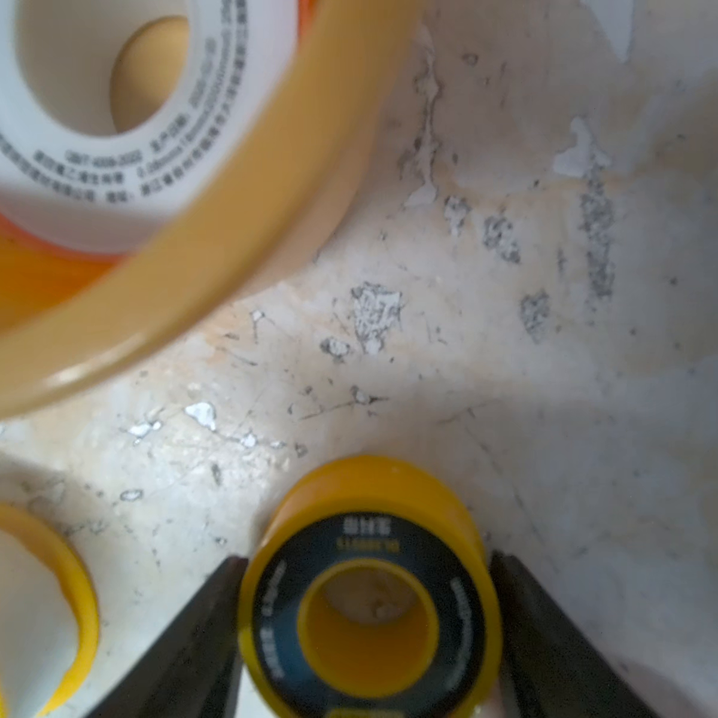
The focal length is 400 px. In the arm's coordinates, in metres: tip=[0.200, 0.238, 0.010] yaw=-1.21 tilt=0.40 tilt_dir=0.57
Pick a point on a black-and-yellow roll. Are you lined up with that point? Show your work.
Black-and-yellow roll: pixel (369, 609)
Where the gripper would land: (355, 577)
Offset right in the image ≈ 0.004 m
Offset up in the image ≈ -0.007 m
Image right, in the arm's axes = (cos(yaw), sin(yaw)) = (cos(-1.21), sin(-1.21)) = (0.353, -0.936)
Image up, in the arm's axes = (-sin(yaw), cos(yaw)) = (0.936, 0.353)
Move = offset right × image right + offset up × image up = 0.004 × (0.353, -0.936) + (-0.007) × (0.936, 0.353) = (-0.005, -0.006) m
New position = tip + move = (0.200, 0.238) + (-0.005, -0.006) = (0.195, 0.232) m
Distance to move = √((-0.005)² + (-0.006)²) = 0.008 m
Lined up (within 0.02 m)? 0.008 < 0.02, so yes
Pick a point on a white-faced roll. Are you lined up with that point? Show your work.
White-faced roll: pixel (6, 70)
Where the gripper would land: (355, 577)
Offset right in the image ≈ -0.057 m
Offset up in the image ≈ 0.095 m
Image right, in the arm's axes = (cos(yaw), sin(yaw)) = (cos(-1.21), sin(-1.21)) = (0.353, -0.936)
Image up, in the arm's axes = (-sin(yaw), cos(yaw)) = (0.936, 0.353)
Move = offset right × image right + offset up × image up = -0.057 × (0.353, -0.936) + 0.095 × (0.936, 0.353) = (0.069, 0.087) m
New position = tip + move = (0.200, 0.238) + (0.069, 0.087) = (0.269, 0.325) m
Distance to move = √(0.069² + 0.087²) = 0.111 m
Lined up (within 0.02 m)? 0.111 ≥ 0.02, so no
